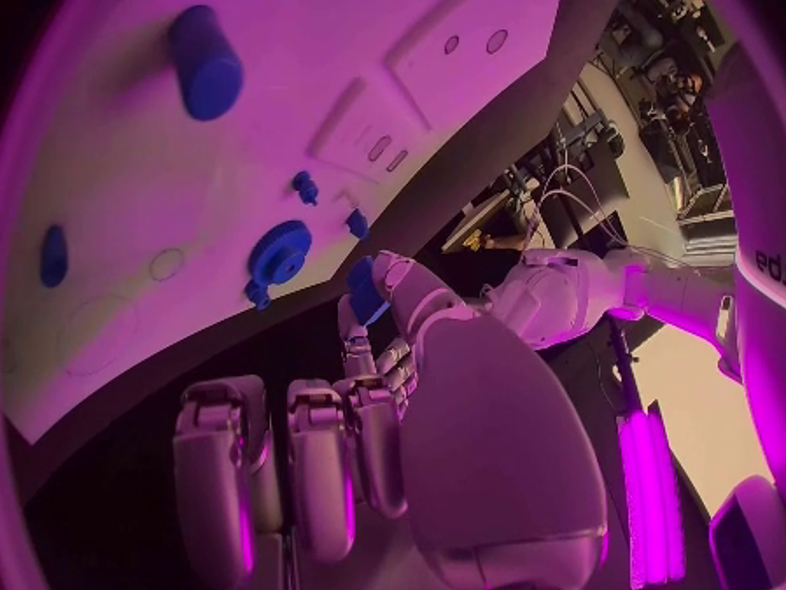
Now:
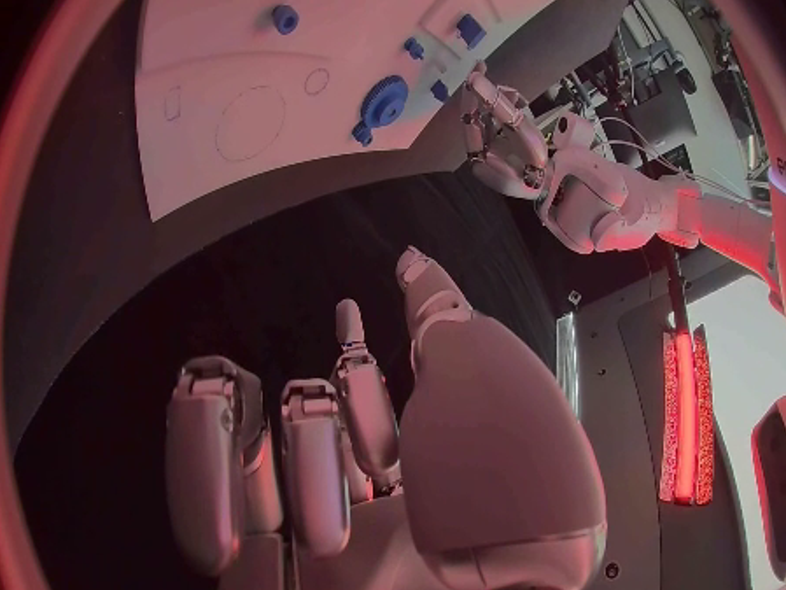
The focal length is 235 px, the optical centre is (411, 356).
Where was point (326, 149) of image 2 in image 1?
[214, 316]
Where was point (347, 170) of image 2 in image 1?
[253, 319]
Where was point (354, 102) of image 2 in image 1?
[235, 263]
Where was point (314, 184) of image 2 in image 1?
[212, 345]
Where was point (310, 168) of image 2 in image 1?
[201, 336]
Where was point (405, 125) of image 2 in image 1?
[318, 261]
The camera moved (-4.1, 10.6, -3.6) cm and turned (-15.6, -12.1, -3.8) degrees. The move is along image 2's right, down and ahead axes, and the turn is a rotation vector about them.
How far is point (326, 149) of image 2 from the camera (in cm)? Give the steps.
Match in image 1: (214, 316)
Lens distortion: too large to triangulate
Depth by eye ≈ 22.8 cm
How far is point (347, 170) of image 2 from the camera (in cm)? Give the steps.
Match in image 1: (253, 319)
Lens distortion: too large to triangulate
Depth by eye ≈ 31.2 cm
